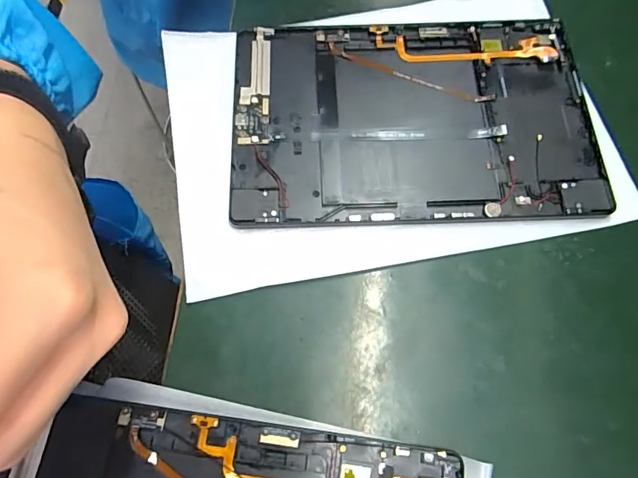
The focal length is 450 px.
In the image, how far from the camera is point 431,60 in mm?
324

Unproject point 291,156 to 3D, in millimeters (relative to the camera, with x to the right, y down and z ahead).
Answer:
(-18, -54, 292)

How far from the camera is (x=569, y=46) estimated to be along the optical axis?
32.3cm

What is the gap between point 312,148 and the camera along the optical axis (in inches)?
11.58

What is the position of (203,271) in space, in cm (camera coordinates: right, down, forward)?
(-6.7, 1.9, 26.1)

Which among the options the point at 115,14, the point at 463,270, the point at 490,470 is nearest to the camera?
the point at 490,470

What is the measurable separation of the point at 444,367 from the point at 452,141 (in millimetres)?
145

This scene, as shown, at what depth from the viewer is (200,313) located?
259mm

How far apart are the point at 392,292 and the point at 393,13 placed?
216 mm

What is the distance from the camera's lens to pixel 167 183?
1112 mm

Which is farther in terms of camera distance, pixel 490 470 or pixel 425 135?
pixel 425 135

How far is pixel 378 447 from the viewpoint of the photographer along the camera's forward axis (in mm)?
230

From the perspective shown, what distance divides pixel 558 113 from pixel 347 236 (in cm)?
17.0

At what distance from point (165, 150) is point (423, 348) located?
1009 millimetres

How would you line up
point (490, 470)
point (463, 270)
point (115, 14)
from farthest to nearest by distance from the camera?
point (115, 14)
point (463, 270)
point (490, 470)

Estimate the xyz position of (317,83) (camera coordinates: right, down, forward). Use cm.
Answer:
(-0.1, -11.0, 31.5)

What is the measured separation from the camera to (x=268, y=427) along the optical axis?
9.14 inches

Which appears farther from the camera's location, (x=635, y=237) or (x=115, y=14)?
(x=115, y=14)

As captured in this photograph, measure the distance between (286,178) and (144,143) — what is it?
95.8cm

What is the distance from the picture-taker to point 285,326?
0.255m

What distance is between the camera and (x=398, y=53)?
12.78 inches

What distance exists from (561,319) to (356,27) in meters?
0.242

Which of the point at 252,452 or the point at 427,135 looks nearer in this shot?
the point at 252,452
